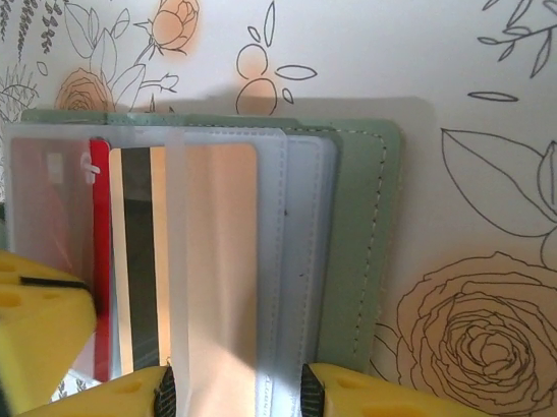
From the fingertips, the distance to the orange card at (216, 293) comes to 2.2 cm.
